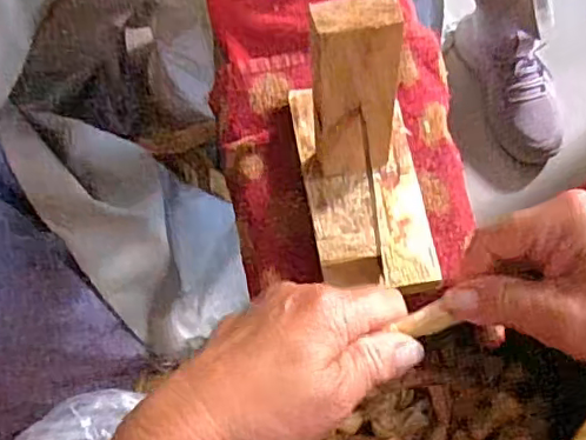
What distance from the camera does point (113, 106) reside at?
37.28 inches

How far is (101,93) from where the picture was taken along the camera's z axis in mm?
936

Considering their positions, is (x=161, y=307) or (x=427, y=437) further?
(x=161, y=307)

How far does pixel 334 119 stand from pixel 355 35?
0.059m

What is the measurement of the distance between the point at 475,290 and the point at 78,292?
0.556 meters

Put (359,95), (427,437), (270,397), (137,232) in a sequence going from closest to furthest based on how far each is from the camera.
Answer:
(270,397), (359,95), (427,437), (137,232)

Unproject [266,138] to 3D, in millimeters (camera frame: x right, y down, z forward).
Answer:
(-16, -52, 451)

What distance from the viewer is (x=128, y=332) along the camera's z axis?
2.515ft

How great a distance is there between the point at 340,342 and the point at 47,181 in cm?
54.5

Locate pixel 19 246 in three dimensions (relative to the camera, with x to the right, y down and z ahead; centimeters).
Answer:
(-27.8, 3.2, 71.0)

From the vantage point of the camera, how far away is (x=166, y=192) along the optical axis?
0.799 m

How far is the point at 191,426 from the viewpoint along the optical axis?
23.9 cm

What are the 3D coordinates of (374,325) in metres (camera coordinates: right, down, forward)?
(0.037, 0.047, 0.285)

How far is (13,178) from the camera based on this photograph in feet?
2.368

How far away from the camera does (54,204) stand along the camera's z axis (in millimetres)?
725

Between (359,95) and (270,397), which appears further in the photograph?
(359,95)

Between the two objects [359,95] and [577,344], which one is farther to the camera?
[359,95]

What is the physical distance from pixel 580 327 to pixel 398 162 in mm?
195

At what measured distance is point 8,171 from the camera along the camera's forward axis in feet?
2.368

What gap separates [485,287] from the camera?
281mm

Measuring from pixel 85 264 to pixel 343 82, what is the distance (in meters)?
0.468

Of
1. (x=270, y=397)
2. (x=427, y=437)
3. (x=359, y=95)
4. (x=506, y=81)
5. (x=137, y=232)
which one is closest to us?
(x=270, y=397)

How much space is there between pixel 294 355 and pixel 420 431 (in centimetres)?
33.5
